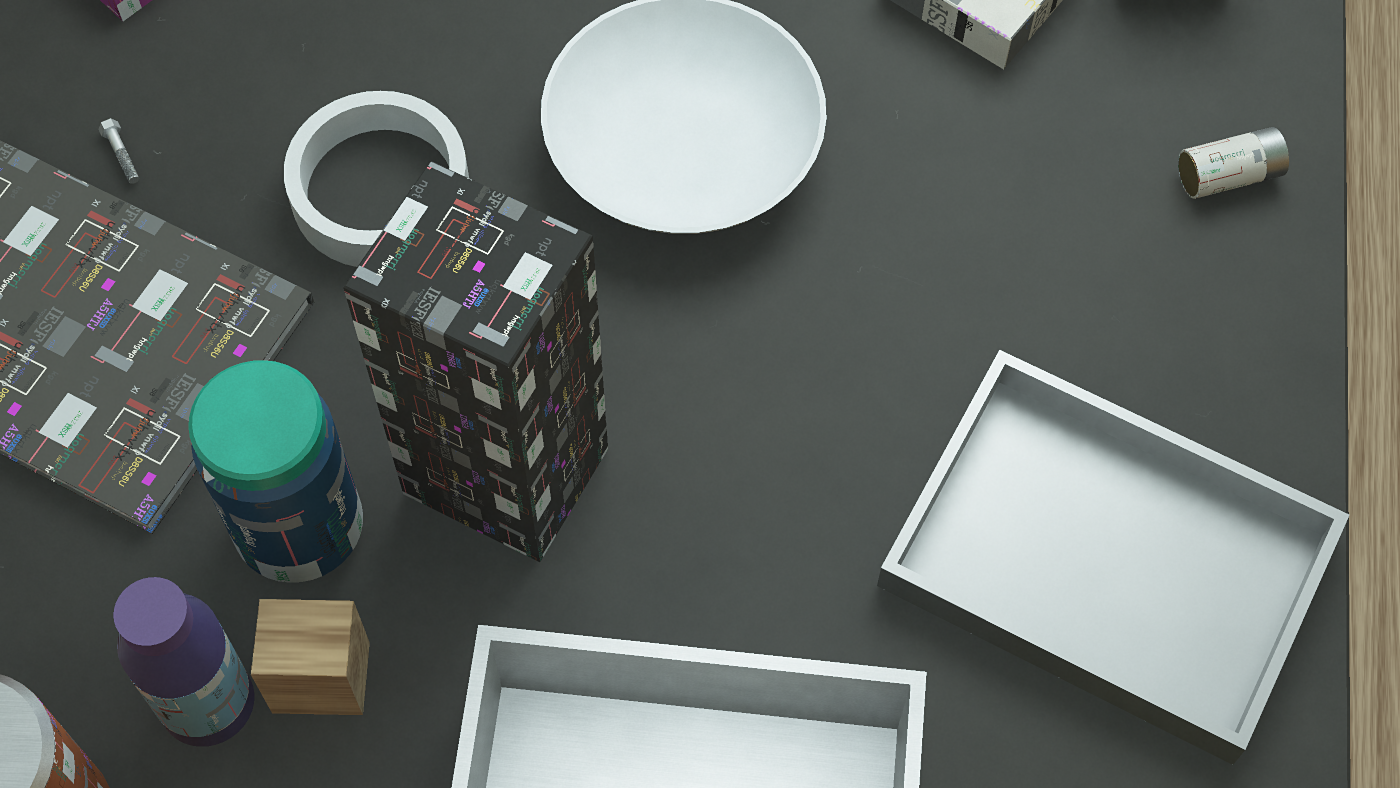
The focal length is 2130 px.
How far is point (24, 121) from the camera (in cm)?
112.3
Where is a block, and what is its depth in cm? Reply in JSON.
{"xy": [310, 656], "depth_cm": 93.5}
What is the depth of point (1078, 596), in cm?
100.6
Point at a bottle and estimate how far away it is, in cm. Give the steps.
Pixel: (182, 662)
Opposite edges: (136, 687), (225, 635)
Size in pixels = √((225 - 136)² + (687 - 635)²) = 103 px
Real size ≈ 4.2 cm
Distance from the camera = focal length × real size / size in pixels = 2130 × 4.2 / 103 = 86.9 cm
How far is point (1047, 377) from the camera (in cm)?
103.4
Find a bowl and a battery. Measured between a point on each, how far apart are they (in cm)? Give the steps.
Bowl: at (683, 114), depth ≈ 112.4 cm
Battery: at (1233, 162), depth ≈ 108.9 cm
Gap in the image plane ≈ 28.3 cm
Depth gap = 112.4 - 108.9 = 3.5 cm
Distance = √(gap in the image plane² + depth gap²) = √(28.3² + 3.5²) = 28.5 cm
